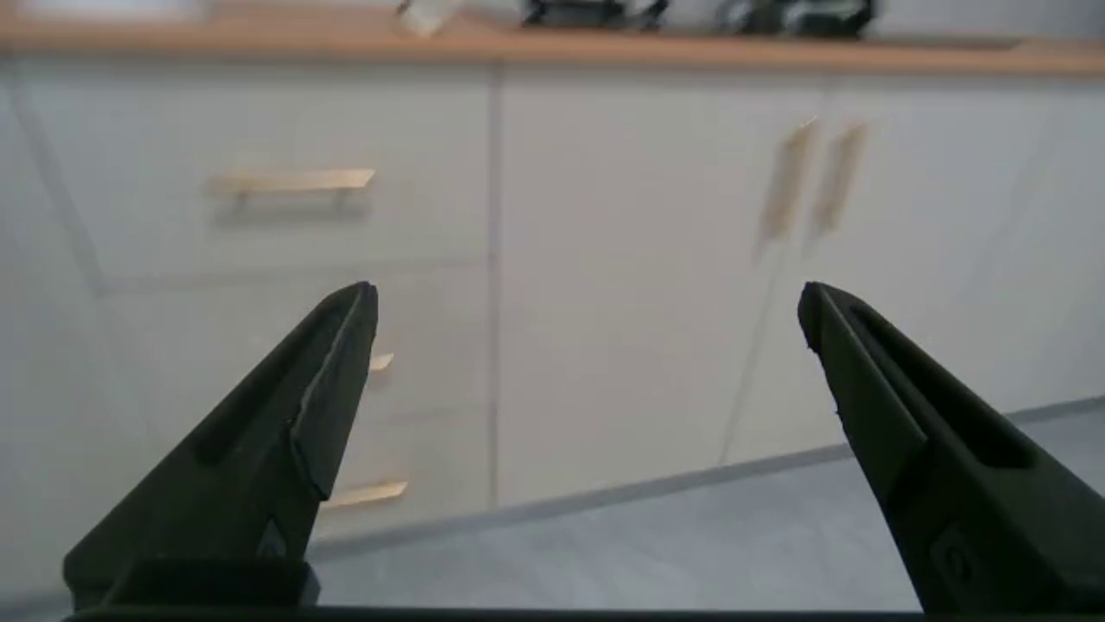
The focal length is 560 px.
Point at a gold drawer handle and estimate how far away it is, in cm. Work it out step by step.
Pixel: (347, 180)
Endpoints: (207, 186), (371, 179)
Size in pixels = √((371 - 207)² + (186 - 179)²) = 164 px
Physical size ≈ 15.6 cm
Depth = focal length · physical size / size in pixels = 560 · 15.6 / 164 = 53.3 cm
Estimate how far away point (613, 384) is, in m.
0.865
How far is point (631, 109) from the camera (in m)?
0.627
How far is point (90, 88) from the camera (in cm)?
47.6
